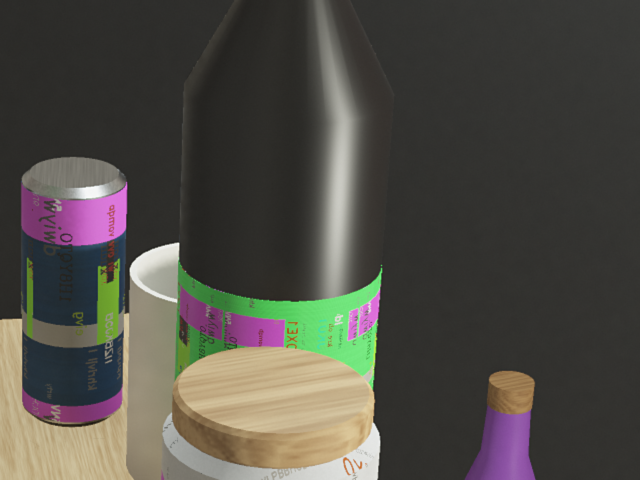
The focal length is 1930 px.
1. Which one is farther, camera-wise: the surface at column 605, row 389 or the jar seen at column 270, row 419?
The surface at column 605, row 389.
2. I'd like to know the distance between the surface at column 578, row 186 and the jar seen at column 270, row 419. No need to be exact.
32 inches.
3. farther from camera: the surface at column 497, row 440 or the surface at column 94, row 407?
The surface at column 497, row 440.
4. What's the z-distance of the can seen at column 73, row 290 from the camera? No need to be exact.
39 inches.
